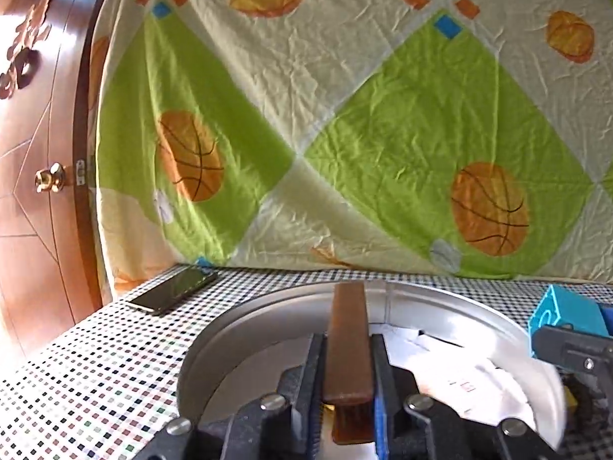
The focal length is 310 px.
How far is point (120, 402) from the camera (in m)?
0.197
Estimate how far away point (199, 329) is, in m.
0.334
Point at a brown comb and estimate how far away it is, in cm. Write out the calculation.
Pixel: (348, 358)
Opposite edges: (325, 363), (371, 362)
Apparent span = √((371 - 325)² + (363 - 362)²) = 46 px
Real span ≈ 1.6 cm
Distance = focal length × real span / apparent span = 310 × 1.6 / 46 = 10.8 cm
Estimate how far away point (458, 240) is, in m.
0.493
